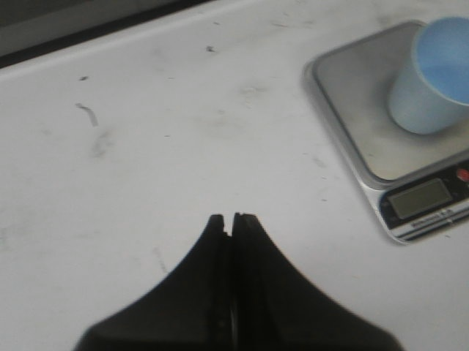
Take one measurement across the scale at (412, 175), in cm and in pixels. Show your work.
Physical size ≈ 19.7 cm
Opposite edges: (358, 41), (444, 226)
Size in pixels = √((444 - 358)² + (226 - 41)²) = 204 px
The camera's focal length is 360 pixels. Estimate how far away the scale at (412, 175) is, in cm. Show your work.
Depth = focal length × physical size / size in pixels = 360 × 19.7 / 204 = 34.8 cm
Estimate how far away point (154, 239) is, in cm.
34.8
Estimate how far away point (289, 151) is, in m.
0.375
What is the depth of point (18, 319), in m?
0.327
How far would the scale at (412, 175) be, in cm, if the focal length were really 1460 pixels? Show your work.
Depth = focal length × physical size / size in pixels = 1460 × 19.7 / 204 = 141.0 cm
